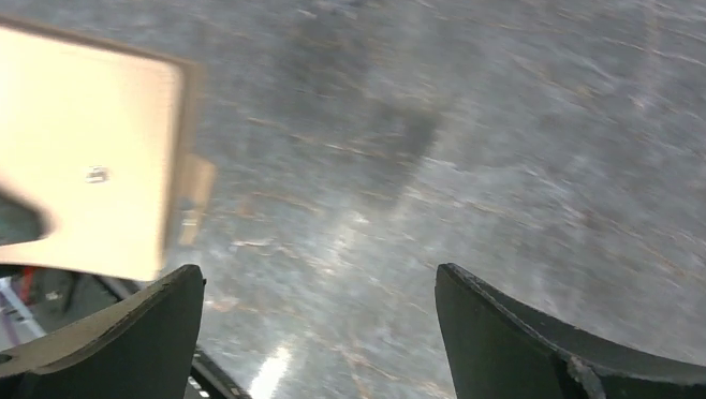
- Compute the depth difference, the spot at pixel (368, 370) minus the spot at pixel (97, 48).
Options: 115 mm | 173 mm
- 173 mm
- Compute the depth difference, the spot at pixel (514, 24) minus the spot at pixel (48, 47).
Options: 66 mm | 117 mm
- 117 mm
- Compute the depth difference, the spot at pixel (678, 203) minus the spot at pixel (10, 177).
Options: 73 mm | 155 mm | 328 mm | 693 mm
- 73 mm
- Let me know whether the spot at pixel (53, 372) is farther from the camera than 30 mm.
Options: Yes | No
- Yes
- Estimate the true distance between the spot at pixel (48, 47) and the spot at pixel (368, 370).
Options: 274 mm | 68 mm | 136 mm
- 274 mm
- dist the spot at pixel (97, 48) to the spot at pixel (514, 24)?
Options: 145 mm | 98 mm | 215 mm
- 215 mm
